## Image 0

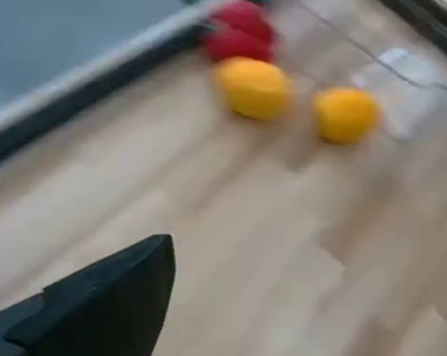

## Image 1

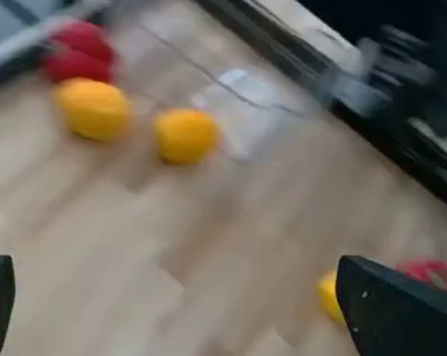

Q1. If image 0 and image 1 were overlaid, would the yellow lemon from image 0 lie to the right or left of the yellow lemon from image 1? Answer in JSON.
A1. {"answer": "right"}

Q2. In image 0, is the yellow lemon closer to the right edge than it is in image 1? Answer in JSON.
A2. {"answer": "yes"}

